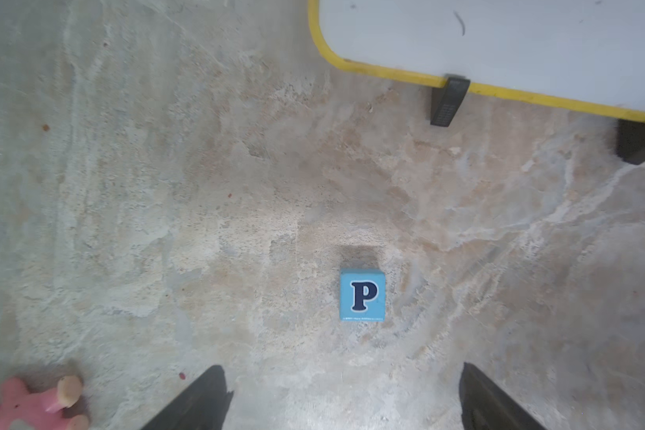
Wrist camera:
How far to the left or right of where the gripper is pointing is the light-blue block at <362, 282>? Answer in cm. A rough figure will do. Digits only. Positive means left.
-1
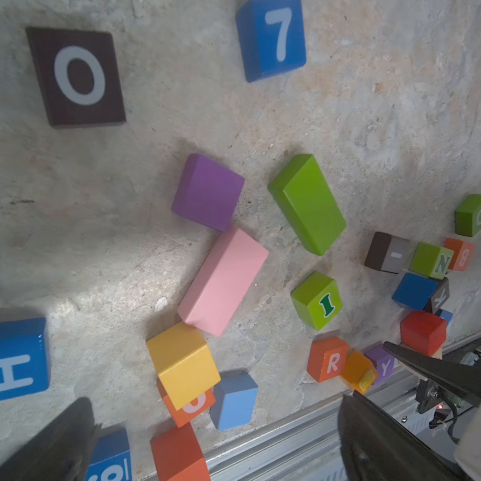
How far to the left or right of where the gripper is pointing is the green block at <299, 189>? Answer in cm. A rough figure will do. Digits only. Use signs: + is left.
-5
